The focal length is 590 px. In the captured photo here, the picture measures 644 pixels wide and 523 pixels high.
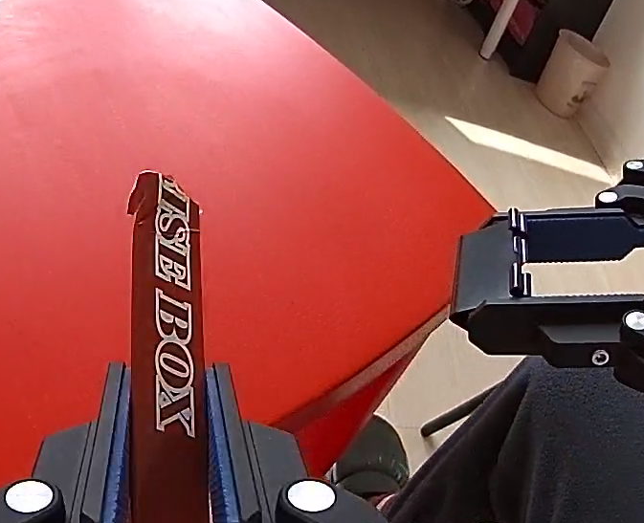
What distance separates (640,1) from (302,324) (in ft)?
5.826

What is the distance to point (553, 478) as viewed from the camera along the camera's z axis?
32.9cm

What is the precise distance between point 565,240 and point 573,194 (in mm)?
1434

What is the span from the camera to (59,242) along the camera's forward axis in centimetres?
28.9

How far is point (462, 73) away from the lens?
5.577 feet

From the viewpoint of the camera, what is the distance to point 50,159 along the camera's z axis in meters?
0.324

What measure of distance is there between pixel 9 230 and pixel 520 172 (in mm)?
1362

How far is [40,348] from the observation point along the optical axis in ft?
0.814

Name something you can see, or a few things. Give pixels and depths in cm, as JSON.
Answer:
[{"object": "red carton", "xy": [165, 349], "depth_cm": 11.0}]

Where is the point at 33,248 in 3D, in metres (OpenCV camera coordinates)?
(-0.150, -0.007, 0.281)

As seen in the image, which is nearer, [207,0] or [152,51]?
[152,51]

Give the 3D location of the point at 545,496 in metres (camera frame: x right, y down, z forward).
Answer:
(0.148, 0.143, 0.332)

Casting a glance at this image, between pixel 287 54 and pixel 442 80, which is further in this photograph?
pixel 442 80

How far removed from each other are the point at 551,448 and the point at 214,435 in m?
0.305

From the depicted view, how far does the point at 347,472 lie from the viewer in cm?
71.4

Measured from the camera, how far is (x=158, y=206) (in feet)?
0.397

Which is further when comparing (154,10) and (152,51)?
(154,10)

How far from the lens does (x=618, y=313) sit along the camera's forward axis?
147 mm
